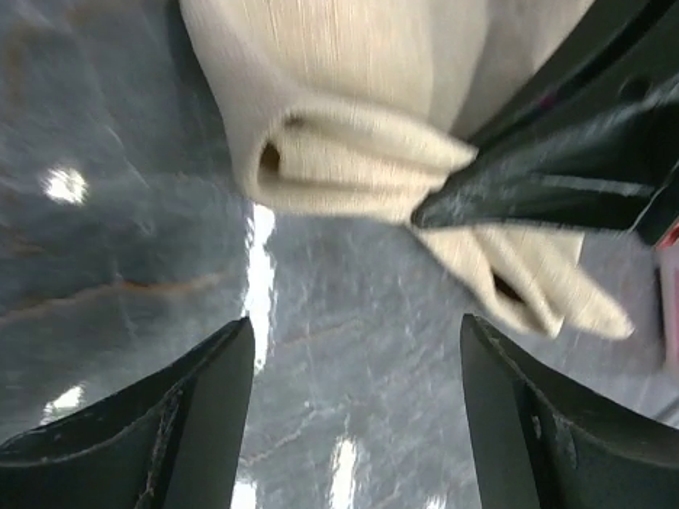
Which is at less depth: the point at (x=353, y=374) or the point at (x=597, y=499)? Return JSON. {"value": "point at (x=597, y=499)"}
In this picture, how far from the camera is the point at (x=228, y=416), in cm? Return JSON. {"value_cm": 11.9}
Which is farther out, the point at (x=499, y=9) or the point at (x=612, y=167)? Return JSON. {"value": "point at (x=499, y=9)"}
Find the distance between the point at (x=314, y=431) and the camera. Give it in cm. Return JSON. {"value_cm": 20.7}
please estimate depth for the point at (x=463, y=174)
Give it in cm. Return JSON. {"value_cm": 19.0}
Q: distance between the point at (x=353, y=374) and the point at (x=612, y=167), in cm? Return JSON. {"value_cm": 11.9}
